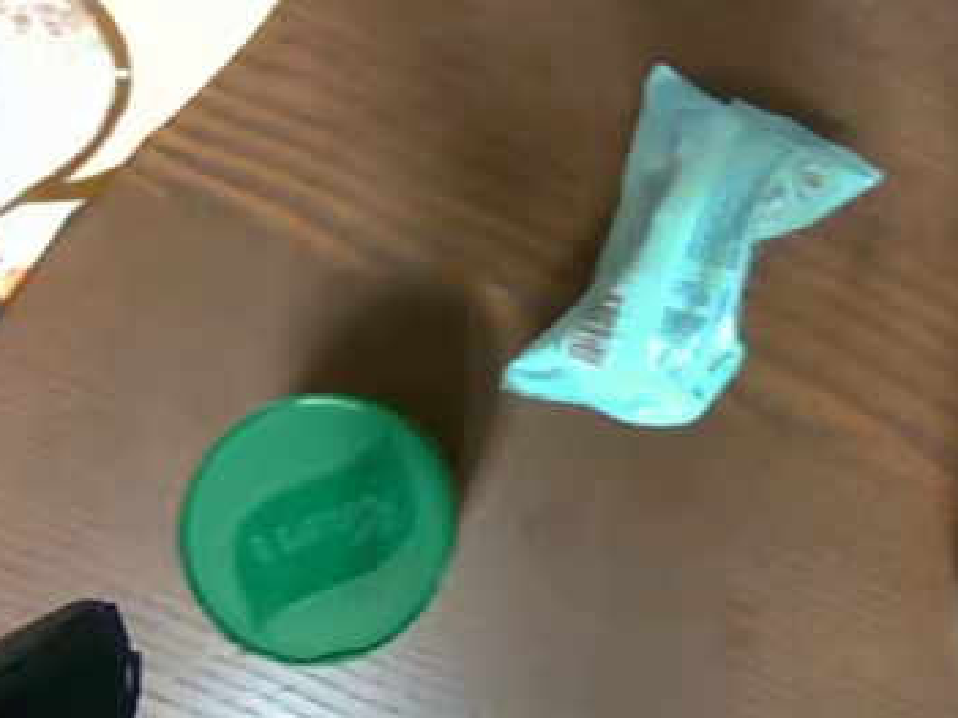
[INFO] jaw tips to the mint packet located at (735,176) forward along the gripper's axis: 192 millimetres
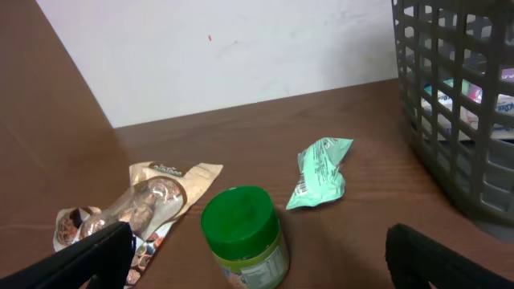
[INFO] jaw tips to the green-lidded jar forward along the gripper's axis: 90 millimetres
